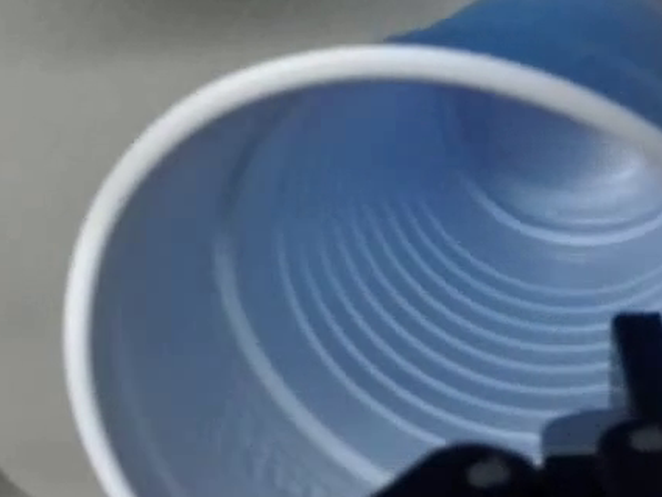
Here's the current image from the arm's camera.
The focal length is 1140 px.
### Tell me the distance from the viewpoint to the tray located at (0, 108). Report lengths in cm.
27.2 centimetres

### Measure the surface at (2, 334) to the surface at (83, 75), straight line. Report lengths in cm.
7.7 centimetres

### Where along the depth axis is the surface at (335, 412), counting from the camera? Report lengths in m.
0.190 metres

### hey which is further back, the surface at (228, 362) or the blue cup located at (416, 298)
the blue cup located at (416, 298)

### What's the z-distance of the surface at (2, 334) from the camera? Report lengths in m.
0.303 metres

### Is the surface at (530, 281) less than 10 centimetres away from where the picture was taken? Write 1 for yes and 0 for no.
0

